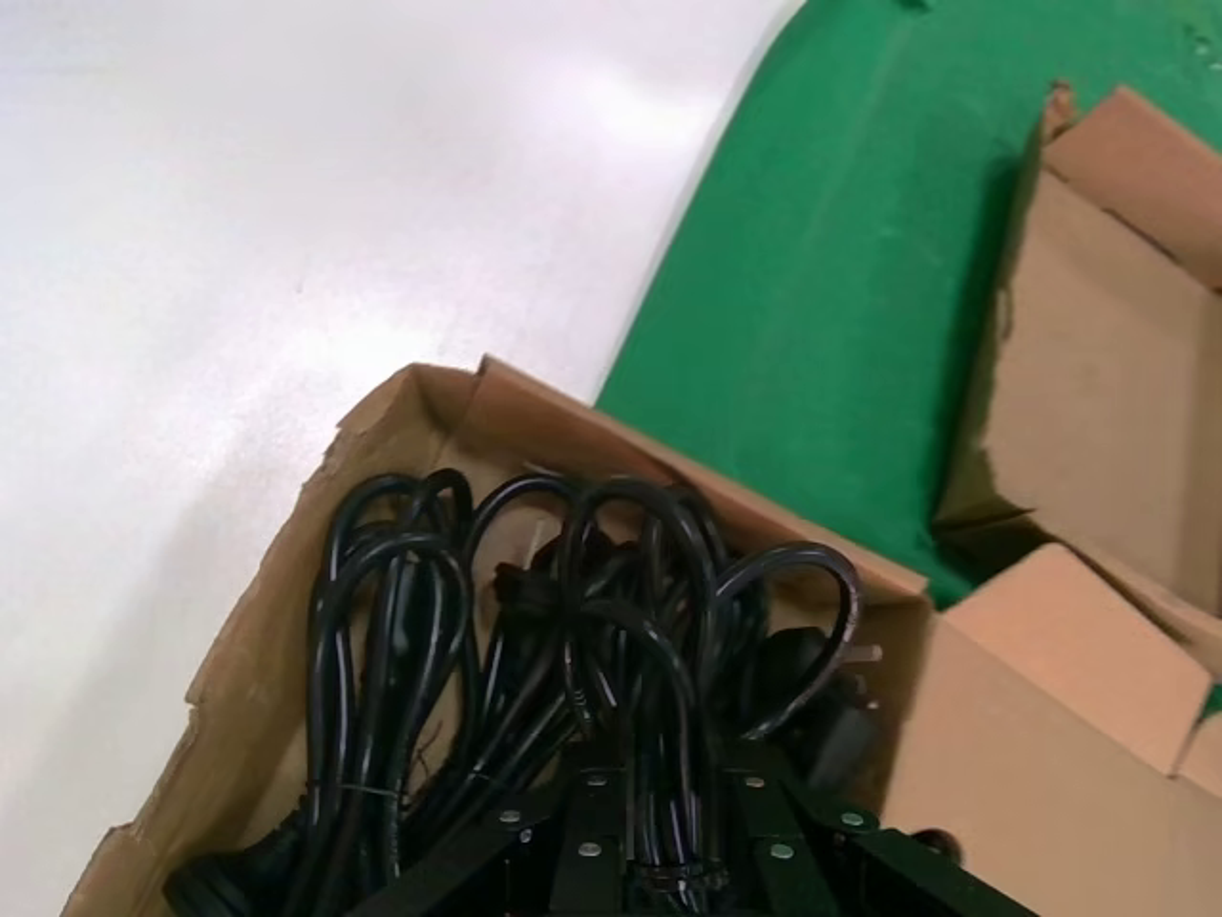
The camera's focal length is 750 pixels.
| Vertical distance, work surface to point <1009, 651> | 43 millimetres. |
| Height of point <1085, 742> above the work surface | 25 millimetres. |
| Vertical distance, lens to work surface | 281 millimetres. |
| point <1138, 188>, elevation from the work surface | 22 millimetres. |
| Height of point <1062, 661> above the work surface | 40 millimetres. |
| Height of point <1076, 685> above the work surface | 34 millimetres. |
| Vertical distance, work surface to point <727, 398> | 0 millimetres. |
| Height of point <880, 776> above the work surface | 48 millimetres. |
